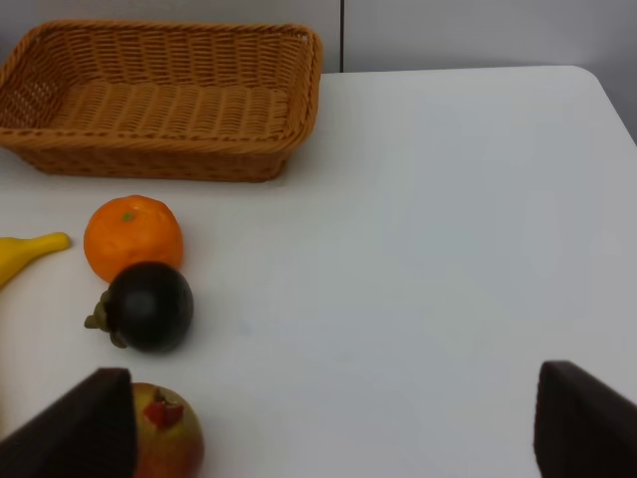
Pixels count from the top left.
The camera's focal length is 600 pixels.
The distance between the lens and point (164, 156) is 51 cm.
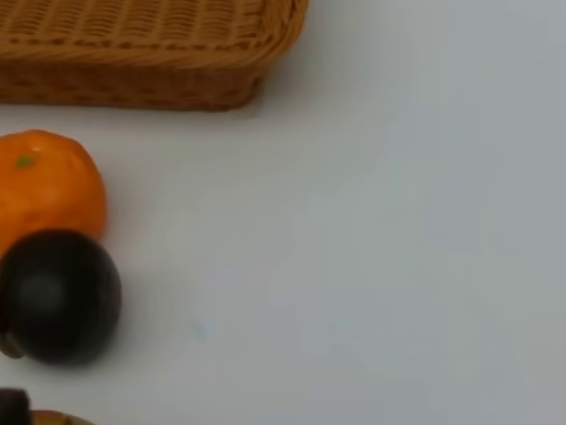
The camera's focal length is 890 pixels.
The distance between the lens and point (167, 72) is 50 cm.
